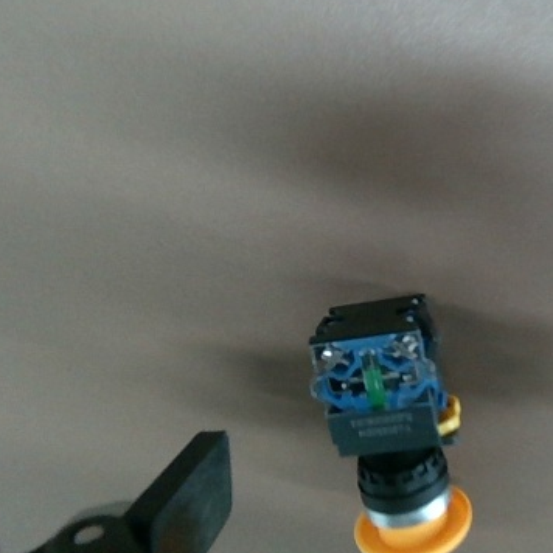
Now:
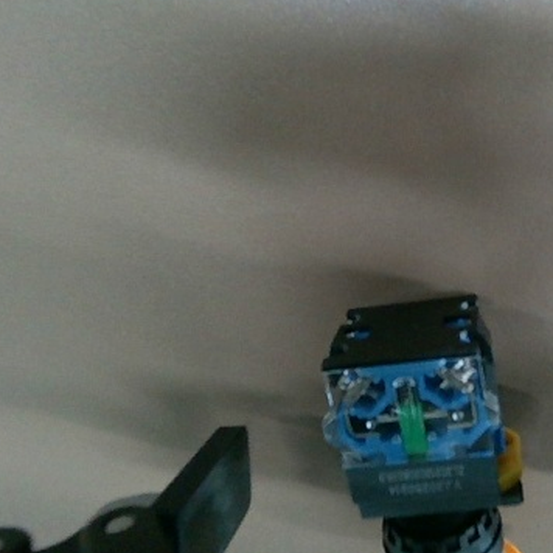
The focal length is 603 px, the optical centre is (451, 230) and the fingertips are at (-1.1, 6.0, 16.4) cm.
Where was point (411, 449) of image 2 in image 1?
[374, 402]
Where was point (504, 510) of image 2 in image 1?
[445, 450]
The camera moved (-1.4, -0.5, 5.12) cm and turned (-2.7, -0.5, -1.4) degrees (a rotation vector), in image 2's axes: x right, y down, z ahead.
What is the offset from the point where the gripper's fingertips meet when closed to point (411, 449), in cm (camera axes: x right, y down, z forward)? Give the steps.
Same point in image 1: (374, 402)
Lens distortion: small
Without the rotation = (374, 402) rotated by (2.7, 0.5, 1.4) degrees = (376, 370)
Parallax in y = 370 - 449 = -79 px
Pixels from centre = 370 - 230 = 140 px
Depth = (focal length · move down - pixels from centre · move ahead) / parallax = (603 · (-0.5) - 140 · 5.12) / (-79) = (-301.5 - 716.8) / (-79) = -1018.3 / (-79) = 12.9 cm
Right of the camera = (x - centre x) · depth / focal length = (411 - 451) · 12.9 / 603 = -0.9 cm
Down from the camera = (y - centre y) · depth / focal length = (449 - 230) · 12.9 / 603 = 4.7 cm
Offset = (right, down, depth) - fingertips = (-0.9, 4.7, 12.9) - (-1.1, 6.0, 16.4) = (0.2, -1.3, -3.5) cm
Is that point where the fingertips would close? maybe
